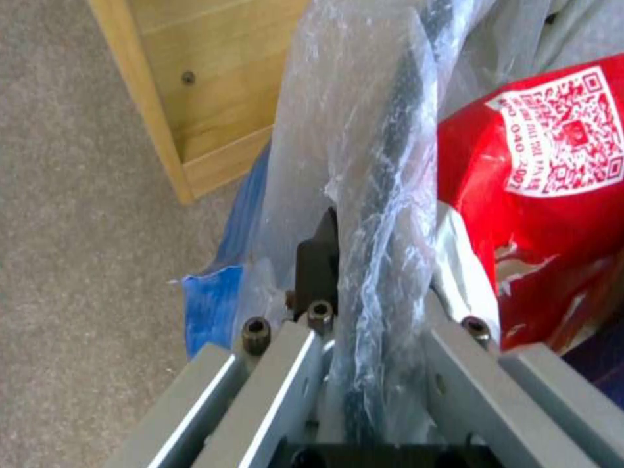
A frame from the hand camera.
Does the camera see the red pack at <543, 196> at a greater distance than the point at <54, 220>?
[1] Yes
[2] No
2
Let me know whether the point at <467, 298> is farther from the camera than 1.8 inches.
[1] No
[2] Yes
2
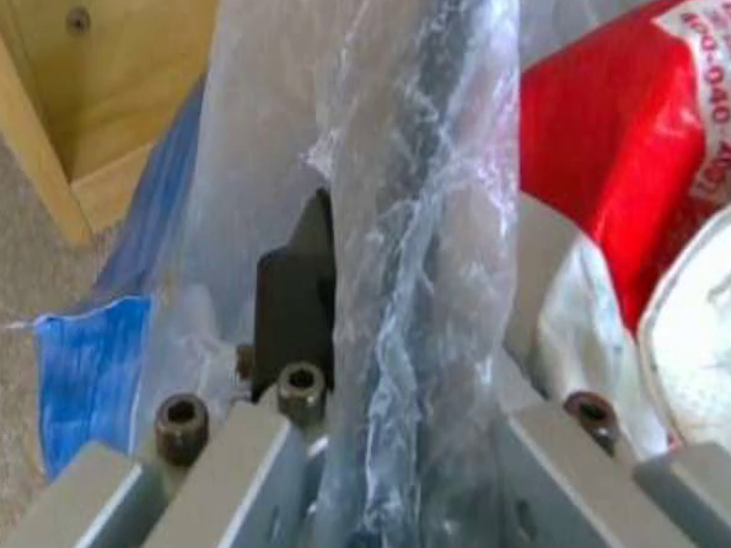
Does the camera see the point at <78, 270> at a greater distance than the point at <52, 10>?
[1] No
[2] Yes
2
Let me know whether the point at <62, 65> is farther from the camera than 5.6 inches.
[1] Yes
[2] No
1
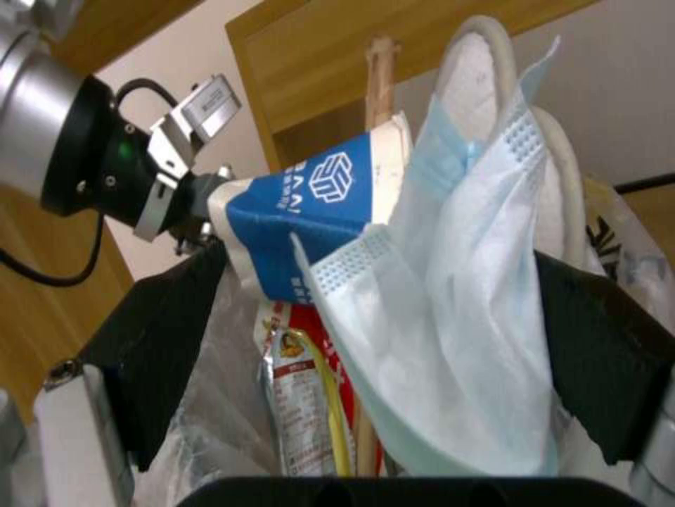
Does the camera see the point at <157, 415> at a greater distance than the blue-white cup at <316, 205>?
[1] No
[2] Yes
1
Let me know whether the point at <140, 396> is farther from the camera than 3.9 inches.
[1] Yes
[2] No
2
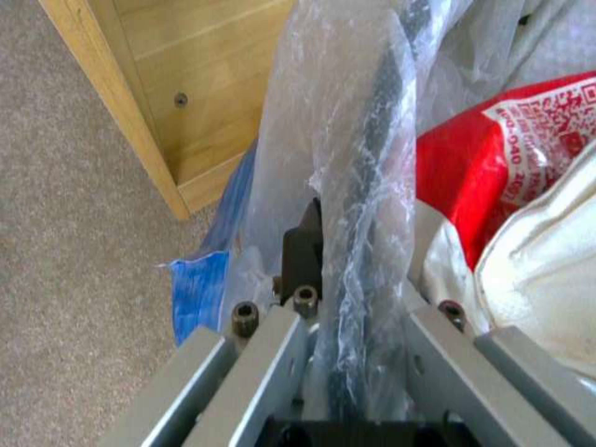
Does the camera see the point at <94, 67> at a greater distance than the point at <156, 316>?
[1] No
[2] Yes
1
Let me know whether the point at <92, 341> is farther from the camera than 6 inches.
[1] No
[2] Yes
2
